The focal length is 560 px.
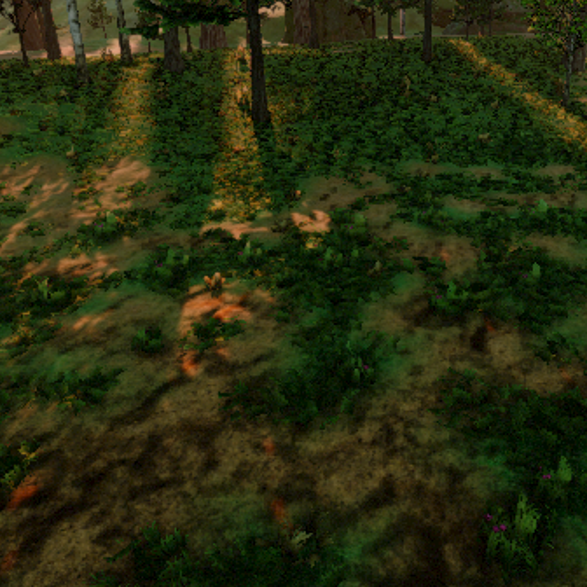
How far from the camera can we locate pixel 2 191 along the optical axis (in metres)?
15.8

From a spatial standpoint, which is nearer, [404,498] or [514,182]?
[404,498]

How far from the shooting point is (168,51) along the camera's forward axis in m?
23.0

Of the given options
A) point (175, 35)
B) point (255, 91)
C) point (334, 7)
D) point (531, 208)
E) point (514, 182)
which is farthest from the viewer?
point (334, 7)

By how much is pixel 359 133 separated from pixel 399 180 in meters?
3.62

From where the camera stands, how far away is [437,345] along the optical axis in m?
8.52

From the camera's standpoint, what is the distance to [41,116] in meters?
18.8

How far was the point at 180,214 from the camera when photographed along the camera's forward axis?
47.5 ft

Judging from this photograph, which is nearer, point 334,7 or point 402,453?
point 402,453

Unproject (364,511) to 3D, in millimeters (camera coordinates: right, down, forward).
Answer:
(766, 2174, 6245)

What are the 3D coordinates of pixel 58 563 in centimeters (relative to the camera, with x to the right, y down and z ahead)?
(-221, 249, 612)

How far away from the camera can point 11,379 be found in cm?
866

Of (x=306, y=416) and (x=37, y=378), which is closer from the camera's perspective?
(x=306, y=416)

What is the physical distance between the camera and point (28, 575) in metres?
6.04

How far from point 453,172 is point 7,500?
45.5 feet

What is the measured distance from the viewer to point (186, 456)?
7.17 metres

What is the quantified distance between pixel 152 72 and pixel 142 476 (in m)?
20.2

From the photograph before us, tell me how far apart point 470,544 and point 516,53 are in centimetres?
2842

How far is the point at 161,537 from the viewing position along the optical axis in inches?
247

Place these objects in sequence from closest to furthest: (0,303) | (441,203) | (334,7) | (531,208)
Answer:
(0,303) < (531,208) < (441,203) < (334,7)

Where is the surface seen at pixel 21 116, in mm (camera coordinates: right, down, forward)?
(-9070, -6064, 18761)

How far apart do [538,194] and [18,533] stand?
42.2 ft

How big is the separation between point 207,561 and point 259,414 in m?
1.98
